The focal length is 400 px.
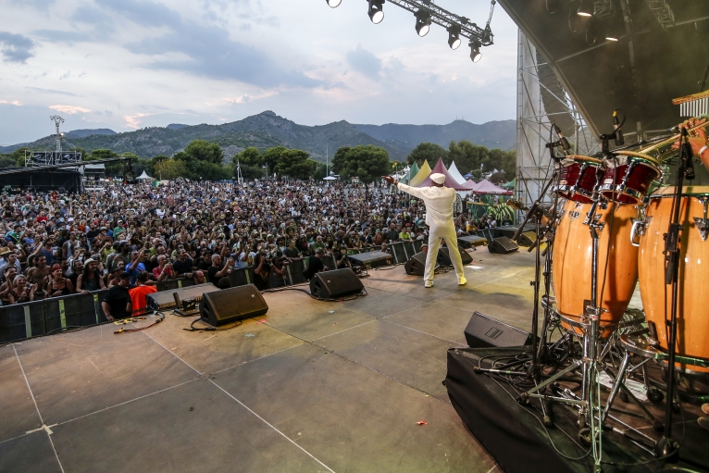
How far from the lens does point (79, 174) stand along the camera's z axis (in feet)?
166

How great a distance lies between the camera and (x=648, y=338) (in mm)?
2351

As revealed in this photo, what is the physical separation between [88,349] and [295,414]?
108 inches

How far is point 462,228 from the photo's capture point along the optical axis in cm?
1601

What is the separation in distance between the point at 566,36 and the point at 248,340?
12.1m

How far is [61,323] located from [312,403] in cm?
455

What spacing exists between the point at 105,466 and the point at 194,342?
2.02 metres

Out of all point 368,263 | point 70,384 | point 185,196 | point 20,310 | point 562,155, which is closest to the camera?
point 562,155

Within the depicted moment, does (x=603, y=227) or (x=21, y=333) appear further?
(x=21, y=333)

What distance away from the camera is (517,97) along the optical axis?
76.6ft

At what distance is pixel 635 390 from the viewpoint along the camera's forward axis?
3140 millimetres

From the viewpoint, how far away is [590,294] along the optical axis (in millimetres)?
2514

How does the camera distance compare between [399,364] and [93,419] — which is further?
[399,364]

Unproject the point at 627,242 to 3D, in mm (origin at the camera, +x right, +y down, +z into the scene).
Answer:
(1655, 24, 2488)

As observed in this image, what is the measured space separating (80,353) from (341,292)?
3.41 m

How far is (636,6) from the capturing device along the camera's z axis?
9730 mm

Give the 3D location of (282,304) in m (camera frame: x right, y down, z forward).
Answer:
(-1.09, 1.01, 6.10)

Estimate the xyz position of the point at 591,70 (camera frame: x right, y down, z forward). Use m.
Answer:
(7.06, -4.97, 11.77)

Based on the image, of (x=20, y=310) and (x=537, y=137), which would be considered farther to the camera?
(x=537, y=137)

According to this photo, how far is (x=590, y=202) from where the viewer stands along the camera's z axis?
2.58m

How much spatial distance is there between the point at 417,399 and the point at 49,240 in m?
11.1

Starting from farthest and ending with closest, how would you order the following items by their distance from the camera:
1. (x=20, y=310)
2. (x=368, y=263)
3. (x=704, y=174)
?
(x=704, y=174) > (x=368, y=263) > (x=20, y=310)

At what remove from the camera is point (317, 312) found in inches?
226
